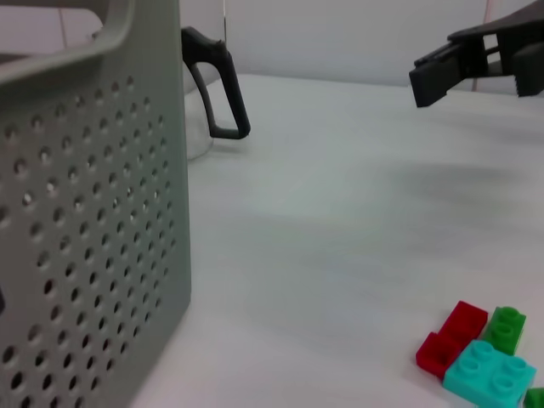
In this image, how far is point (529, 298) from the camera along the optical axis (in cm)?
30.7

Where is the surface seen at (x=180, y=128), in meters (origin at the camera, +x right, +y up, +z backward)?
(-0.040, 0.037, -0.240)

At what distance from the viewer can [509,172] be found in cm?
47.6

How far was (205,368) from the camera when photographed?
257 millimetres

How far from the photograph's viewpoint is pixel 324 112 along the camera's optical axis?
0.651m

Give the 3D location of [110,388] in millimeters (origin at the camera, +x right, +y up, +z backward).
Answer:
(-62, -72, -208)

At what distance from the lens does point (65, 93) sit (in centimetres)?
15.8

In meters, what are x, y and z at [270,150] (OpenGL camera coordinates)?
(0.004, 0.059, -0.531)

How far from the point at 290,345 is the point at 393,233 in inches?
5.62

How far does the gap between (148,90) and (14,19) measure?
32.8cm

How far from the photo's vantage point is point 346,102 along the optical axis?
691 mm

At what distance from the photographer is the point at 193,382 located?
0.816 ft

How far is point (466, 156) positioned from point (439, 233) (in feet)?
0.549

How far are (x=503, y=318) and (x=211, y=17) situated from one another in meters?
0.662

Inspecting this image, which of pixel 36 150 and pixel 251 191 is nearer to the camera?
pixel 36 150

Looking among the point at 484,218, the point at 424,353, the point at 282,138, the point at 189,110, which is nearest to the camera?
the point at 424,353

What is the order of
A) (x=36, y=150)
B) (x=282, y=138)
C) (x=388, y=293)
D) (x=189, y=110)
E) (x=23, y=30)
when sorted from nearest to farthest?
(x=36, y=150)
(x=388, y=293)
(x=23, y=30)
(x=282, y=138)
(x=189, y=110)

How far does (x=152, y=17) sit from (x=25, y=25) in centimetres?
33.5

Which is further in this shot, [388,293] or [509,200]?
[509,200]

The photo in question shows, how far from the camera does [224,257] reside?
34.8 cm

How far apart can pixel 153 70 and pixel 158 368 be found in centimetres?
14.4

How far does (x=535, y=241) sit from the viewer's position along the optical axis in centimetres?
36.6

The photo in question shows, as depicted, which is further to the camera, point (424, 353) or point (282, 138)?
point (282, 138)
